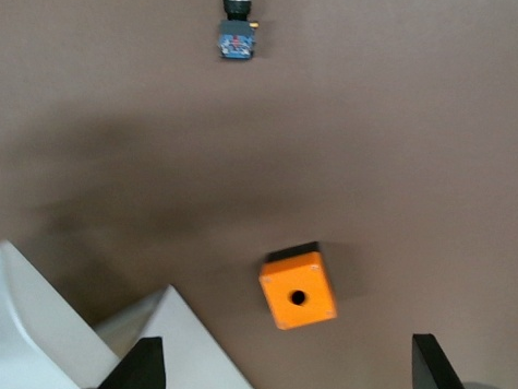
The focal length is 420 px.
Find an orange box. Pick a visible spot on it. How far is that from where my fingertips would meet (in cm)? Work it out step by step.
Where the fingertips would meet: at (288, 342), depth ≈ 16.4 cm
Orange box: at (293, 279), depth ≈ 50.6 cm
Forward = object depth - fingertip depth = 50.6 - 16.4 = 34.2 cm
Right of the fingertips ≈ -1.6 cm
Down from the fingertips ≈ 4.9 cm
Distance = √(forward² + right² + down²) = √(34.2² + (-1.6)² + 4.9²) = 34.6 cm
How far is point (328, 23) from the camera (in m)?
0.472
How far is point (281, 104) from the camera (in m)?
0.502
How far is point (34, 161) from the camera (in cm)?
53.1
